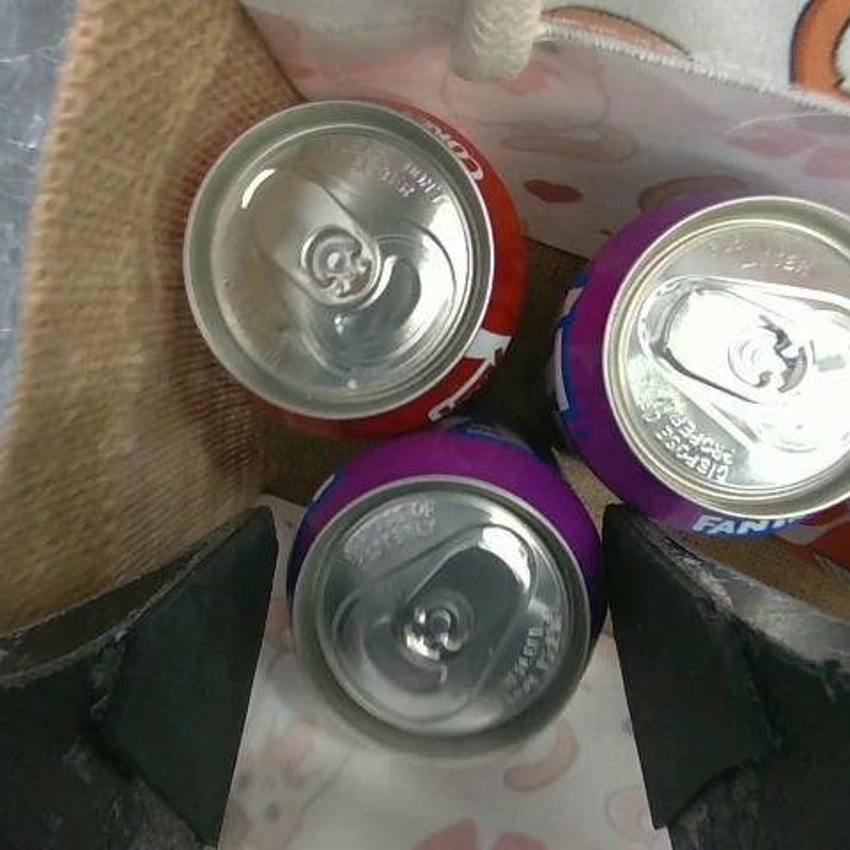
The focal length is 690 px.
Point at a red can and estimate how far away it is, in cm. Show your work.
Pixel: (355, 261)
Endpoints: (184, 259), (522, 277)
Span in the image = √((522 - 184)² + (277 - 259)²) = 338 px
Actual span ≈ 5.9 cm
Depth = focal length × actual span / span in the image = 690 × 5.9 / 338 = 12.0 cm
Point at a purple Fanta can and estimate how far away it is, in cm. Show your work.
Pixel: (448, 594)
Endpoints: (403, 438), (492, 752)
Span in the image = √((492 - 403)² + (752 - 438)²) = 326 px
Actual span ≈ 5.9 cm
Depth = focal length × actual span / span in the image = 690 × 5.9 / 326 = 12.5 cm
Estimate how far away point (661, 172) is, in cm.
13.5
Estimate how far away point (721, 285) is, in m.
0.11
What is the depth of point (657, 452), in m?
0.12
